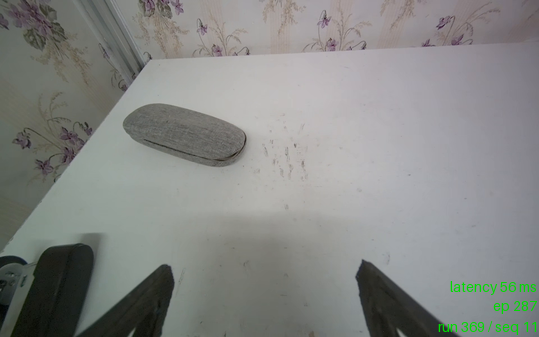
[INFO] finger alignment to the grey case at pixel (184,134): Left by 9.7 cm / up by 1.8 cm.
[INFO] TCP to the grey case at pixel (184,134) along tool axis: 15.4 cm.
